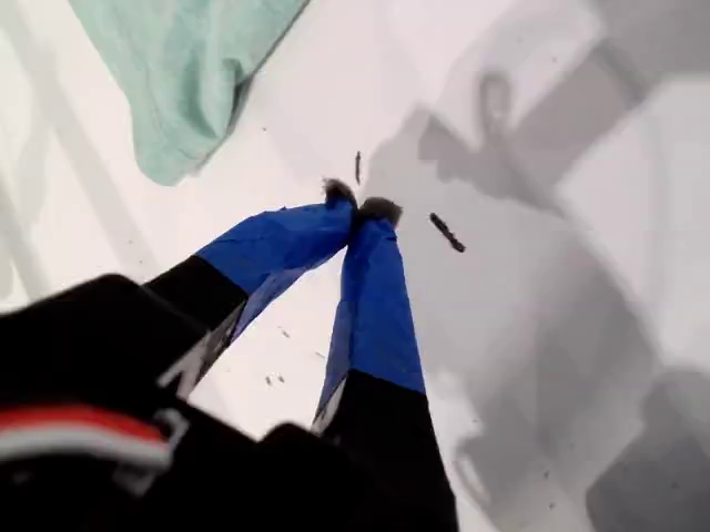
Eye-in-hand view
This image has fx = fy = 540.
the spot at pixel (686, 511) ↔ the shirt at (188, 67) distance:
28.1 cm
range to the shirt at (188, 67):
27.7 cm
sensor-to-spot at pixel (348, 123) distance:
23.0 cm
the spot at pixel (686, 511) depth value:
17.6 cm
